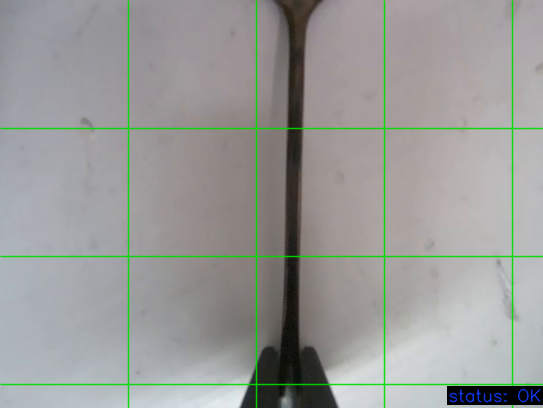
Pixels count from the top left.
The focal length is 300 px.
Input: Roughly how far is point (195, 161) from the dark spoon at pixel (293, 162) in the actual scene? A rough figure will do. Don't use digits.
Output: Three centimetres
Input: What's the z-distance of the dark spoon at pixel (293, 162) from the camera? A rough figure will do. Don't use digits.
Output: Nine centimetres
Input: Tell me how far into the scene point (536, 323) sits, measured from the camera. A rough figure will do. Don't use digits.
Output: Nine centimetres
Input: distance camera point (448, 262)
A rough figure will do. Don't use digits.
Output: Nine centimetres
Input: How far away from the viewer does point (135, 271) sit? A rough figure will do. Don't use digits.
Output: Nine centimetres
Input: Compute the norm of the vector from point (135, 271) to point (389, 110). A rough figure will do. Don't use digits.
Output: Nine centimetres
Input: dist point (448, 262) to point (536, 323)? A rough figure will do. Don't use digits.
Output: Four centimetres
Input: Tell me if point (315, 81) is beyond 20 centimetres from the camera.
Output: Nope
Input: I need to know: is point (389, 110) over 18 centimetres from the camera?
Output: Nope
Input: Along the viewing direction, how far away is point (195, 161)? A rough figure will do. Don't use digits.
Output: Nine centimetres
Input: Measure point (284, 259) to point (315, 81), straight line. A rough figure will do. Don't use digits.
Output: Five centimetres
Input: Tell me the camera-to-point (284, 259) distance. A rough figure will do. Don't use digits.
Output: Nine centimetres
